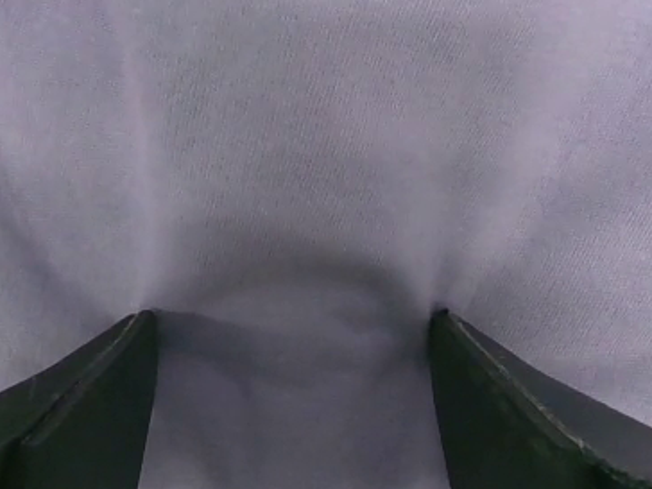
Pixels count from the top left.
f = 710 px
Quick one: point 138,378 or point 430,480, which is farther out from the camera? Point 430,480.
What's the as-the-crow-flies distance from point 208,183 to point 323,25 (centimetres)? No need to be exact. 4 cm.
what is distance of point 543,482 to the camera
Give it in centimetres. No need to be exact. 8 cm.
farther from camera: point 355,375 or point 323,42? Point 355,375.
